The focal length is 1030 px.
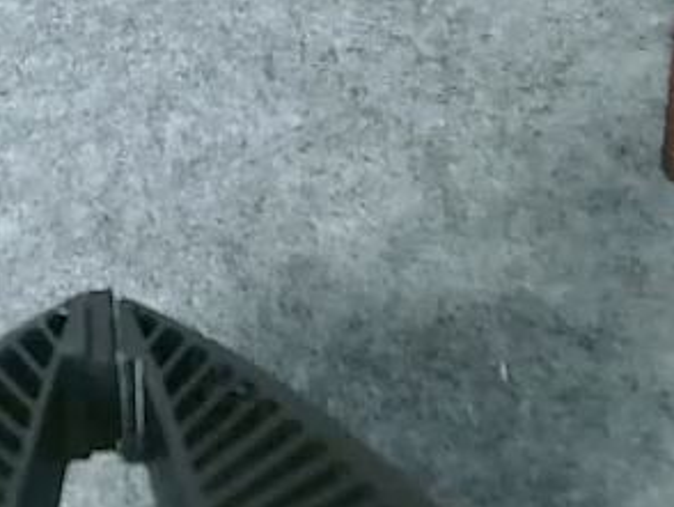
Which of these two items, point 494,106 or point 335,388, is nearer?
point 335,388

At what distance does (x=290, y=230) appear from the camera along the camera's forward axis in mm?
199

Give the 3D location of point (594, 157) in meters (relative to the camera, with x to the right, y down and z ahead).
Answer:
(0.048, -0.019, 0.205)

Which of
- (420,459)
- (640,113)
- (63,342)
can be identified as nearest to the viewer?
(63,342)

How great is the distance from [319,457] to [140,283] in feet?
0.340

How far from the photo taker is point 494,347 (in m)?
0.190

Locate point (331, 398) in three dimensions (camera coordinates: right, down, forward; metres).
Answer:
(-0.001, 0.025, 0.186)

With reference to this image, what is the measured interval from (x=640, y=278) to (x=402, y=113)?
5.3 cm

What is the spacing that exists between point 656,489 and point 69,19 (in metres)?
0.146

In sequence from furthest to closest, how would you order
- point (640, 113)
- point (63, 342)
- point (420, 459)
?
point (640, 113)
point (420, 459)
point (63, 342)

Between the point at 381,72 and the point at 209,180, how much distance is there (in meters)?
0.042

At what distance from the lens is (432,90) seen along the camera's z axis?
0.211 m

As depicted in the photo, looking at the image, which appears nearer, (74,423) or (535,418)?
(74,423)

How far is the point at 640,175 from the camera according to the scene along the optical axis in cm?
20.3

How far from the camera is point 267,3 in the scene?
221 millimetres

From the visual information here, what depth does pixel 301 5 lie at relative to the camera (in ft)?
0.724

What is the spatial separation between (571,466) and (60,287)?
9.5 cm

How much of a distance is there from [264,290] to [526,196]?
0.171 feet

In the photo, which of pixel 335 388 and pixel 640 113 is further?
pixel 640 113

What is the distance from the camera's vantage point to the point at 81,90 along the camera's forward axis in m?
0.212

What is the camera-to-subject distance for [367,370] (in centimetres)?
18.8

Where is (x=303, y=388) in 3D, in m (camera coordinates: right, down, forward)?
(-0.006, 0.024, 0.187)

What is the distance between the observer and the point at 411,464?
182mm
